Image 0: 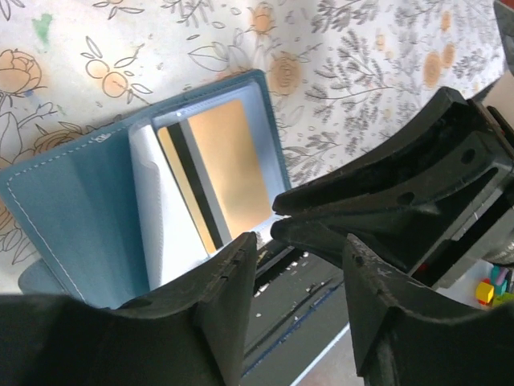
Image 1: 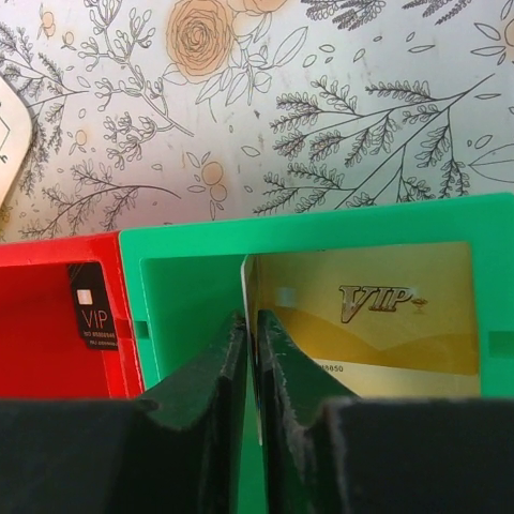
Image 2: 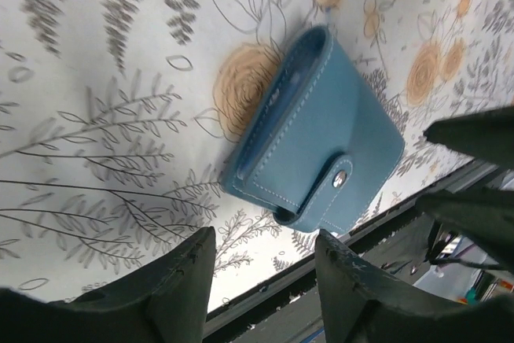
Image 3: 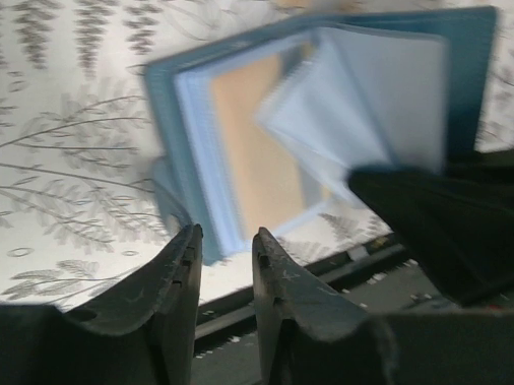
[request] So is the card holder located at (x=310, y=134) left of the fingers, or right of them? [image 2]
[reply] right
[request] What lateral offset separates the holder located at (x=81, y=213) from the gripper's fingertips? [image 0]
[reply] 3.9 inches to the left
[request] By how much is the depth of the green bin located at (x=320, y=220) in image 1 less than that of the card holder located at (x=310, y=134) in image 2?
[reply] 0.8 inches
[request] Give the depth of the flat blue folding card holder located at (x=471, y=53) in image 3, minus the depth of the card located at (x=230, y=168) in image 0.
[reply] -1.6 inches
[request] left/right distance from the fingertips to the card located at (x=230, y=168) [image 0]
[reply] 1.7 inches to the left
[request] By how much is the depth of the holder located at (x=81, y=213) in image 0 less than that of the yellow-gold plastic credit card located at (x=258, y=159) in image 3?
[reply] 2.4 inches
